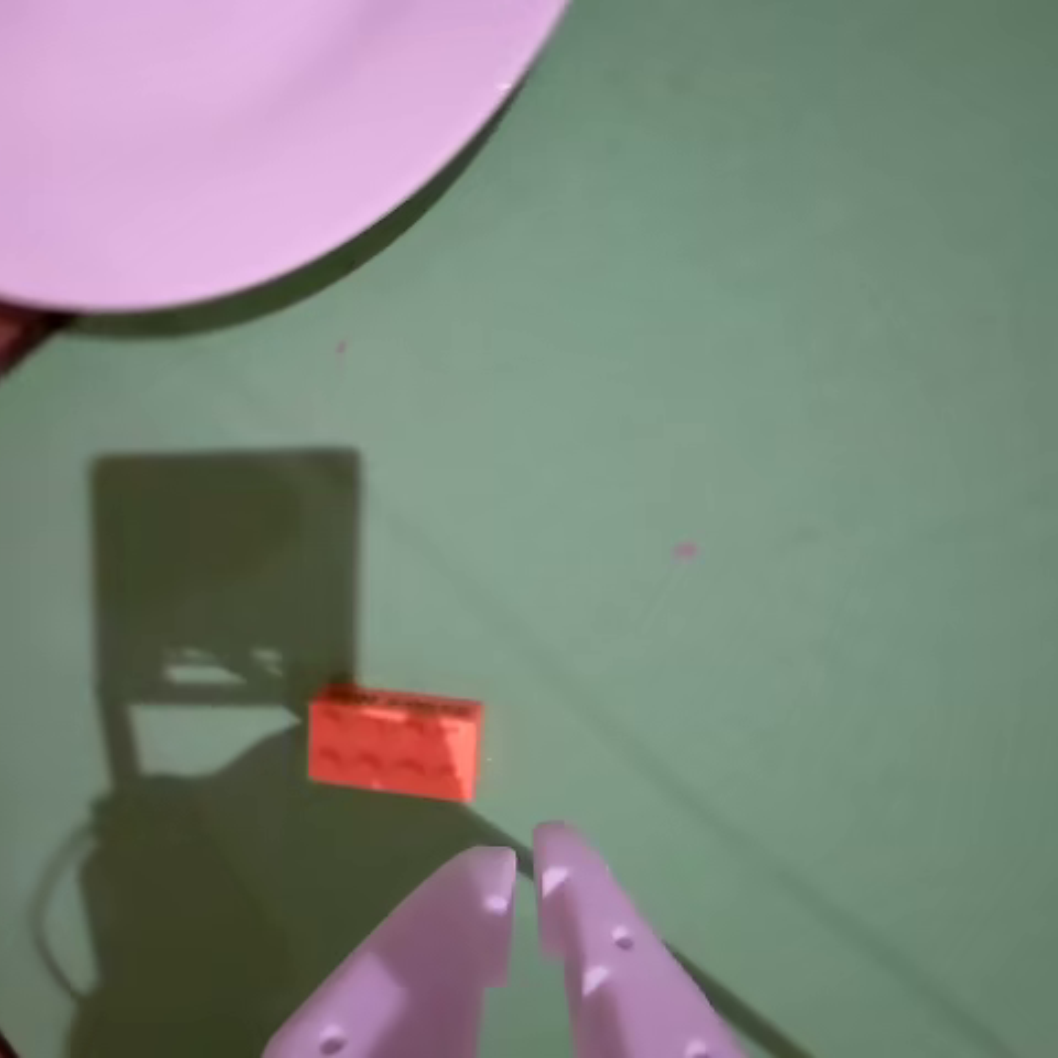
the lego block range from camera:
15.5 centimetres.
the lego block aperture needed:
2.0 centimetres.
depth to the plate:
15.5 centimetres.
the lego block length estimate:
3.6 centimetres.
